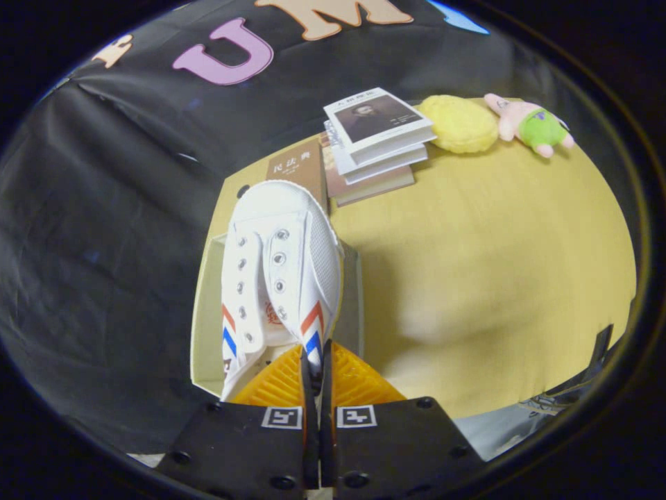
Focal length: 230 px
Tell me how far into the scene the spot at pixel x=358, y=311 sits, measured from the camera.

About 14.1 inches.

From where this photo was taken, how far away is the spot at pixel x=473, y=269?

About 12.4 inches.

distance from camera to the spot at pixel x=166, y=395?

About 19.0 inches.

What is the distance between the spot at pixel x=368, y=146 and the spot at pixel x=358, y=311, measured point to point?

About 12.5 inches.

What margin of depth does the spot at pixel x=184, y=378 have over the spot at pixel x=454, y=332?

About 11.7 inches.

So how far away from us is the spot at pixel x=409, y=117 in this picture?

About 13.4 inches.

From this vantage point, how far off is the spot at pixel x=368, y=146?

About 13.8 inches.

